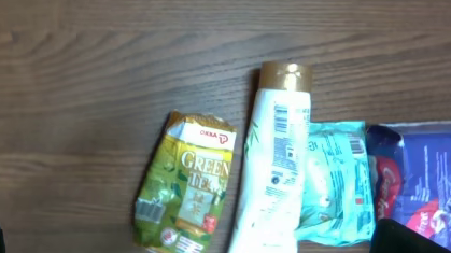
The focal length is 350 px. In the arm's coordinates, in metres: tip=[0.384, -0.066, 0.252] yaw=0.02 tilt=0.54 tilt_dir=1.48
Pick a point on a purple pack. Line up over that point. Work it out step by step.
Purple pack: pixel (441, 163)
Where the gripper would land: (162, 171)
Gap right in the image: about 0.246 m
Gap up in the image: about 0.011 m
Image right, in the arm's axes = (cos(yaw), sin(yaw)) = (cos(0.02), sin(0.02)) = (1.000, 0.020)
Image up, in the arm's axes = (-sin(yaw), cos(yaw)) = (-0.020, 1.000)
Move = gap right * image right + gap up * image up = 0.246 * (1.000, 0.020) + 0.011 * (-0.020, 1.000) = (0.246, 0.016) m
New position = tip + move = (0.384, -0.066) + (0.246, 0.016) = (0.630, -0.050) m
Length of the move = sqrt(0.246^2 + 0.016^2) = 0.247 m
Lined up already (within 0.02 m)? 0.247 >= 0.02, so no
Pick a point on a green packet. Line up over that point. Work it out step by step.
Green packet: pixel (336, 219)
Where the gripper would land: (162, 171)
Gap right in the image: about 0.161 m
Gap up in the image: about -0.042 m
Image right, in the arm's axes = (cos(yaw), sin(yaw)) = (cos(0.02), sin(0.02)) = (1.000, 0.020)
Image up, in the arm's axes = (-sin(yaw), cos(yaw)) = (-0.020, 1.000)
Move = gap right * image right + gap up * image up = 0.161 * (1.000, 0.020) + (-0.042) * (-0.020, 1.000) = (0.162, -0.039) m
New position = tip + move = (0.384, -0.066) + (0.162, -0.039) = (0.546, -0.105) m
Length of the move = sqrt(0.162^2 + (-0.039)^2) = 0.167 m
Lined up already (within 0.02 m)? 0.167 >= 0.02, so no
